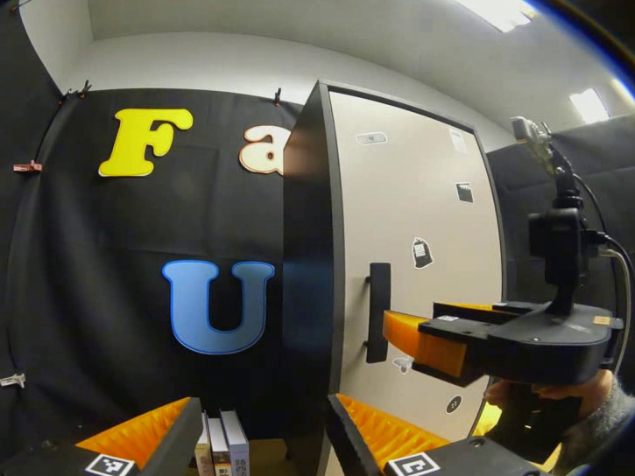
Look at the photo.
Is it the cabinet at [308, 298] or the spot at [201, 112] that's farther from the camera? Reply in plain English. Comparing the spot at [201, 112] and the cabinet at [308, 298], the more distant object is the spot at [201, 112].
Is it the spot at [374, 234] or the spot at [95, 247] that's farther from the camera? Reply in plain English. Comparing the spot at [95, 247] and the spot at [374, 234], the more distant object is the spot at [95, 247].
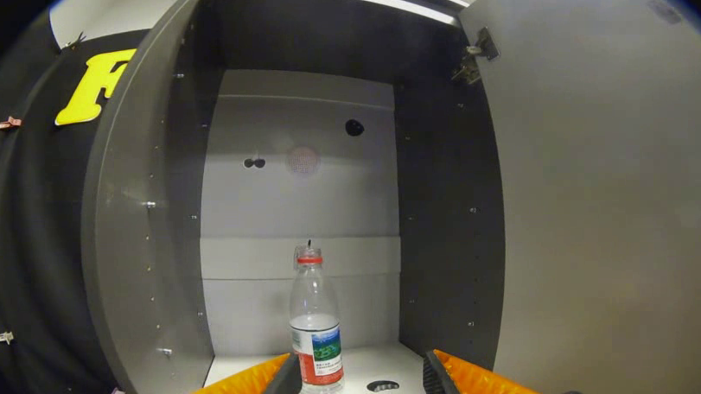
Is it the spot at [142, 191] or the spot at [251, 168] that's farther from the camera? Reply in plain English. Comparing the spot at [251, 168] and the spot at [142, 191], the more distant object is the spot at [251, 168].
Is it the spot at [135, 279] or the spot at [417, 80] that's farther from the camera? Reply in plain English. Comparing the spot at [417, 80] and the spot at [135, 279], the more distant object is the spot at [417, 80].
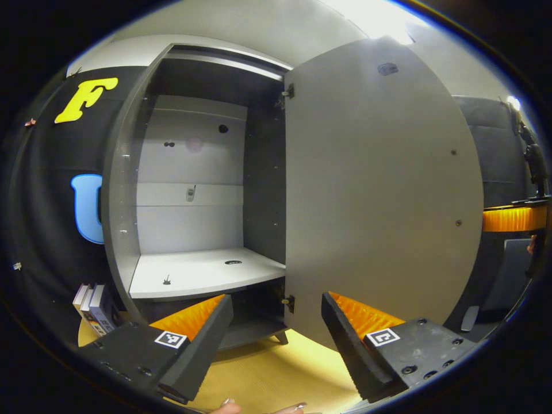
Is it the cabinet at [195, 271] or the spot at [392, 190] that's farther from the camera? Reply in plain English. Comparing the spot at [392, 190] and the cabinet at [195, 271], the more distant object is the cabinet at [195, 271].
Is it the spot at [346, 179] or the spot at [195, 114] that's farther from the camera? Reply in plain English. Comparing the spot at [195, 114] and the spot at [346, 179], the more distant object is the spot at [195, 114].
